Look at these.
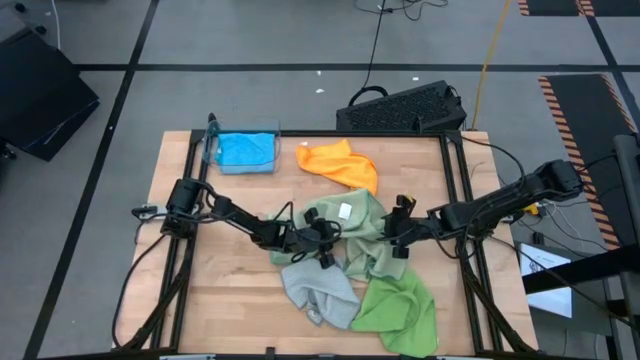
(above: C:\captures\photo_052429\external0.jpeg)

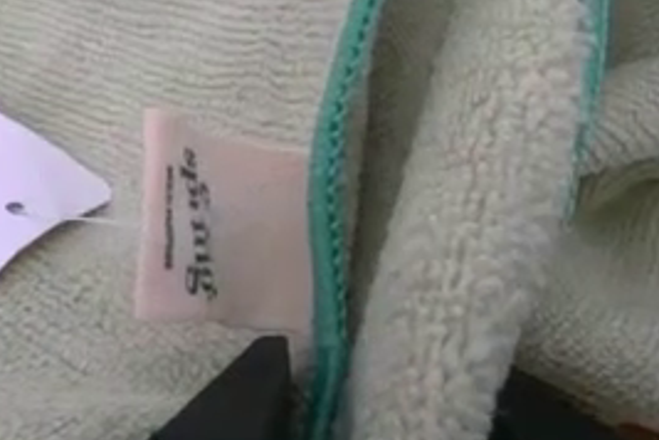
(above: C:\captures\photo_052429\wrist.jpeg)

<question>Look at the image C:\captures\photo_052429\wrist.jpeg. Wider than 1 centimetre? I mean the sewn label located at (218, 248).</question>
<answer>Yes</answer>
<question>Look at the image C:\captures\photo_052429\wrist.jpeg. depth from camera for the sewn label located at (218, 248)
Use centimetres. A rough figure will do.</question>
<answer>12 centimetres</answer>
